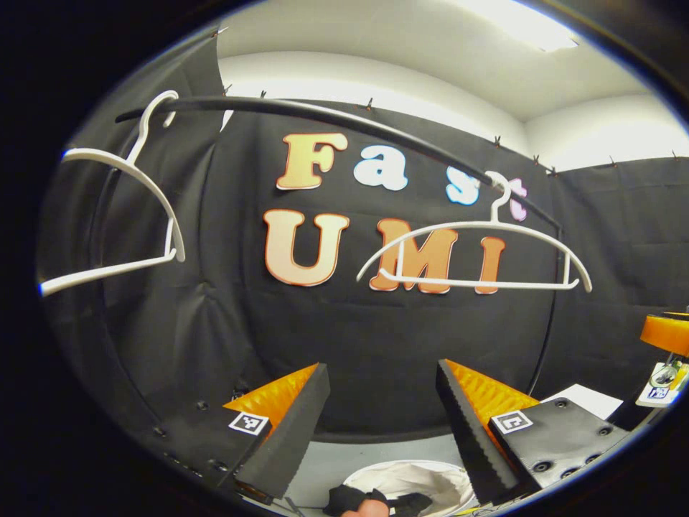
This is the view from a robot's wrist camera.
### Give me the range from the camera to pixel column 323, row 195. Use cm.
roughly 84.1 cm

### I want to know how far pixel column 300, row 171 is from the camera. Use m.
roughly 0.835 m

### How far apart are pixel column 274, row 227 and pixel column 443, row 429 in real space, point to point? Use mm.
roughly 1459 mm

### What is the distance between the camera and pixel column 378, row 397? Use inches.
roughly 34.7 in

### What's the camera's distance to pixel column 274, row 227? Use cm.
roughly 84.4 cm

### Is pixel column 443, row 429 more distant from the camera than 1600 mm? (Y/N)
N

